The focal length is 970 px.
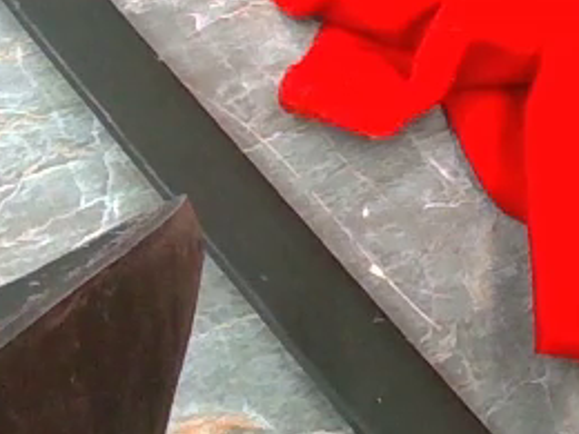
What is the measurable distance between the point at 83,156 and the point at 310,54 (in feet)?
0.203

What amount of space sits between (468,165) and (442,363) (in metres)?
0.056

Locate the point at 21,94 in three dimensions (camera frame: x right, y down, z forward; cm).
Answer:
(-6.6, -3.2, 25.9)

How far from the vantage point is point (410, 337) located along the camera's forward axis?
229 mm

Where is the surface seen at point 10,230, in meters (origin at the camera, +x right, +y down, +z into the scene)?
(-0.063, 0.002, 0.240)

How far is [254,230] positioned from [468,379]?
0.061 meters

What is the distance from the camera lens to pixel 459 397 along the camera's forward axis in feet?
0.705

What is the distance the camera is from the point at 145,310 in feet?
0.435

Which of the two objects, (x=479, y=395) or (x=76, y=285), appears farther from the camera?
(x=479, y=395)

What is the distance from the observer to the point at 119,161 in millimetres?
250

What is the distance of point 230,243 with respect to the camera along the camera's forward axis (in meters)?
0.235

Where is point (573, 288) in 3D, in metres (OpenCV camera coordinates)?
(0.061, 0.016, 0.203)

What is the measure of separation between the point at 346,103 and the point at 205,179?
0.039 meters

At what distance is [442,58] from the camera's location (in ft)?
0.751

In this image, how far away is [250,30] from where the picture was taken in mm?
273

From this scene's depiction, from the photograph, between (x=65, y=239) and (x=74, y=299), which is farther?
(x=65, y=239)

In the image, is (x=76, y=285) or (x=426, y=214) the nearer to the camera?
(x=76, y=285)

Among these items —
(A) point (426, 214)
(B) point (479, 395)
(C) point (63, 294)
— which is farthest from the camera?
(A) point (426, 214)

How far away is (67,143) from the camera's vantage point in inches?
9.91

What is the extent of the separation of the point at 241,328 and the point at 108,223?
1.64 inches

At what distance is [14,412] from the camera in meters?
0.099

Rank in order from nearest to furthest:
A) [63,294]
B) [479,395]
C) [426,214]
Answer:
[63,294] < [479,395] < [426,214]

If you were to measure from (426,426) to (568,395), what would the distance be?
3.7cm
